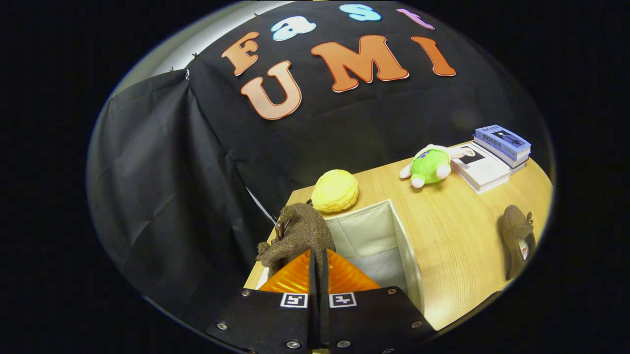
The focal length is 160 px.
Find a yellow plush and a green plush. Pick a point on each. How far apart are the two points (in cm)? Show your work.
Yellow plush: pixel (335, 192), depth ≈ 48.1 cm
Green plush: pixel (427, 170), depth ≈ 38.5 cm
Difference across the image ≈ 26.9 cm
Depth difference = 48.1 - 38.5 = 9.6 cm
Total distance = sqrt(difference across the image^2 + depth difference^2) = sqrt(26.9^2 + 9.6^2) = 28.6 cm
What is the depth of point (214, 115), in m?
0.75
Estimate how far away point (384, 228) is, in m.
0.27
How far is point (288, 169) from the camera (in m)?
0.89
